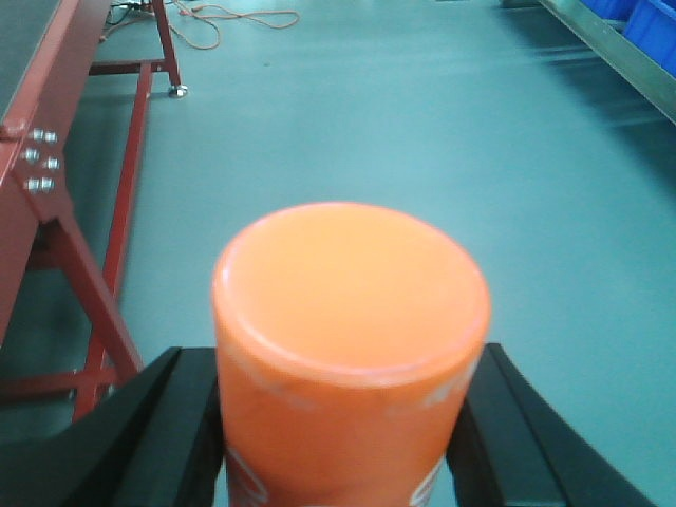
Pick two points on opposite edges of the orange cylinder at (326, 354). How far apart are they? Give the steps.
True size: about 4.7 cm
Edge pixels: (217, 354), (481, 354)
Size in pixels = 481 - 217 = 264 px
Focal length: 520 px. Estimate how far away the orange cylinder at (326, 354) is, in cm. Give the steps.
Distance = focal length * true size / size in pixels = 520 * 4.7 / 264 = 9.3 cm
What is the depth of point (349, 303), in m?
0.093
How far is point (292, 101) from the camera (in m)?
2.021
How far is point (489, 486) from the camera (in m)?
0.090
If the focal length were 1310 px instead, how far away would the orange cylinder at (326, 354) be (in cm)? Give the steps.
Distance = focal length * true size / size in pixels = 1310 * 4.7 / 264 = 23.3 cm
